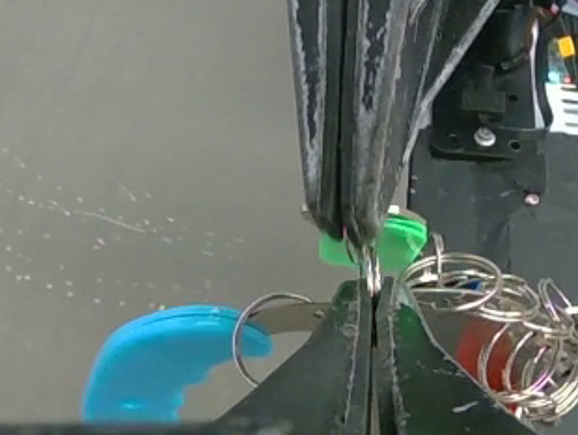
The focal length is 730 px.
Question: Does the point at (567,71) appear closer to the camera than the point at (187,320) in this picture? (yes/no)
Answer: No

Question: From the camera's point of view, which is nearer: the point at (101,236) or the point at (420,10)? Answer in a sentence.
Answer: Out of the point at (101,236) and the point at (420,10), closest to the camera is the point at (420,10).

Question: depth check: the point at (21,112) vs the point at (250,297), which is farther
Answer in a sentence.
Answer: Looking at the point at (21,112) and the point at (250,297), the one further back is the point at (21,112).

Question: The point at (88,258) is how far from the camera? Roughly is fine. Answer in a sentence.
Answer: From where the picture was taken, the point at (88,258) is about 43 centimeters away.

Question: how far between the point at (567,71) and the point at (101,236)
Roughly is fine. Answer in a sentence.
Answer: The point at (567,71) and the point at (101,236) are 34 centimeters apart.

